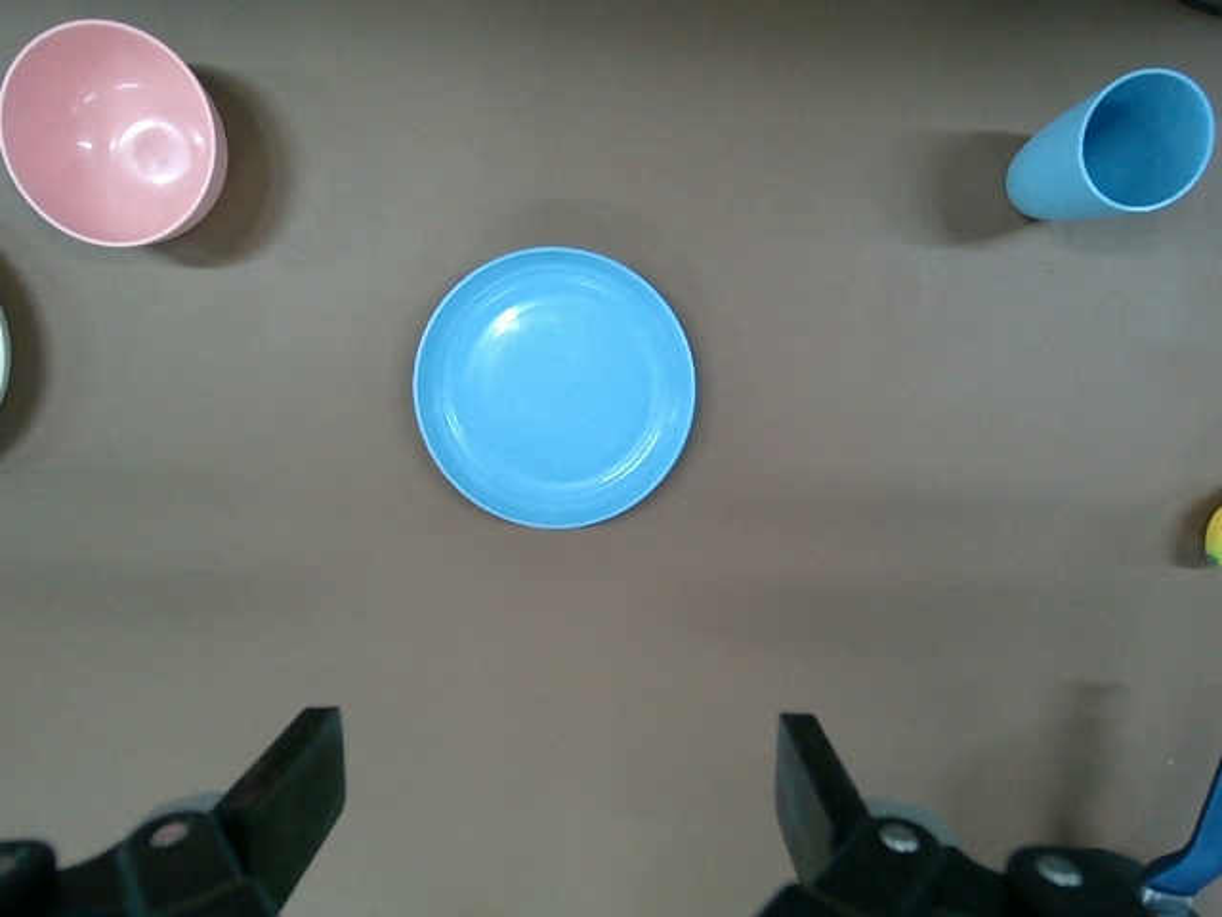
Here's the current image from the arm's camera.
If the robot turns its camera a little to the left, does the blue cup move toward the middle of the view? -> no
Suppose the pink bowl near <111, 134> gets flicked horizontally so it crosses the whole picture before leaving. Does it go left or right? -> right
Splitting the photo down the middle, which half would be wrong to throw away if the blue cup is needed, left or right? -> right
